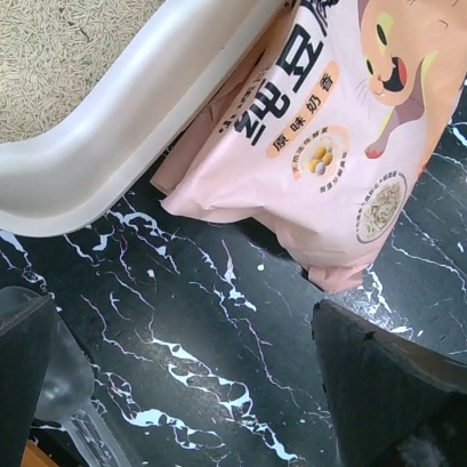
Check whether the pink bag @ 315,141 sits less than 5.6 cm away from the jaw tips. Return a boolean. false
I want to know the distance between the gripper fingertips and the scoop @ 64,401. Give it in cm. Leave out the unit. 24.8
What's the left-right separation from the fingertips to the litter box @ 46,184? Give it in cm. Leave out the unit. Use signs: + is right. -7.5
In gripper-forward terms, how far away is the litter box @ 46,184 from the tips? Give it in cm. Leave out the unit. 10.1
